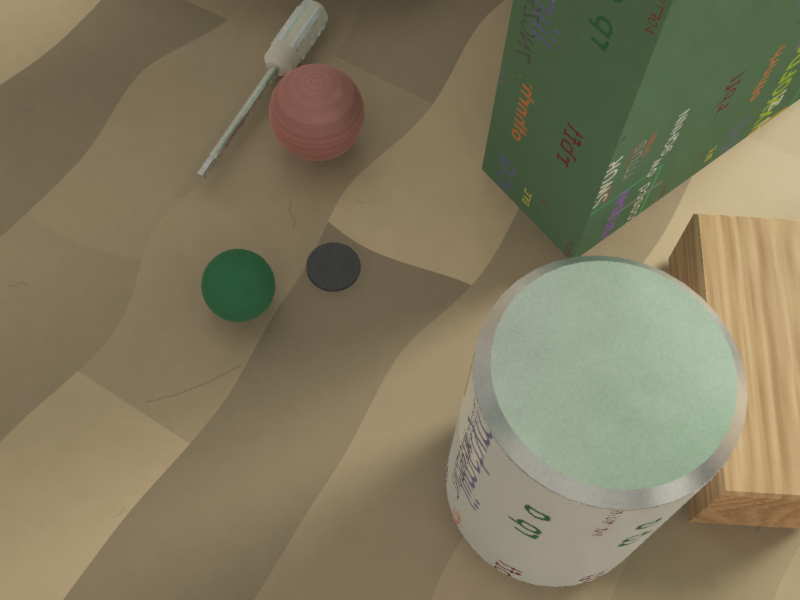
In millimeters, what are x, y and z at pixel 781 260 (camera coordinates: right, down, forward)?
(141, -15, 363)

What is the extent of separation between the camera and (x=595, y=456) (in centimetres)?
25.0

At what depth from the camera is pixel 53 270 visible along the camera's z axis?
39.3cm

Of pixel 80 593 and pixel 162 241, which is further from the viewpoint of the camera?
pixel 162 241

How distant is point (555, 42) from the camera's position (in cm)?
32.6

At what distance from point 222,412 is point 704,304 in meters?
0.184

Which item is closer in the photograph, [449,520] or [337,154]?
[449,520]

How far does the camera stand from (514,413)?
25.5 cm

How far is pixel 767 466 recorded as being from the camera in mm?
326

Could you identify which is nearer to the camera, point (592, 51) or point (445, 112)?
point (592, 51)

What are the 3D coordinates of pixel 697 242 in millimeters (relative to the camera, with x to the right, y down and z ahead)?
(111, -21, 366)

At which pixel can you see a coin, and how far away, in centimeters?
(333, 267), 39.6 centimeters

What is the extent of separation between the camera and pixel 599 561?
1.003 ft

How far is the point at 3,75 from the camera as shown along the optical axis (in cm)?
43.7

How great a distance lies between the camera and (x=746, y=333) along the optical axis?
348mm

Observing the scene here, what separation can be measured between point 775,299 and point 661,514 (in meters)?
0.128

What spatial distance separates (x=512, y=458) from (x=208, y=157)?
0.215 m

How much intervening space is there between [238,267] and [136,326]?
0.052 m
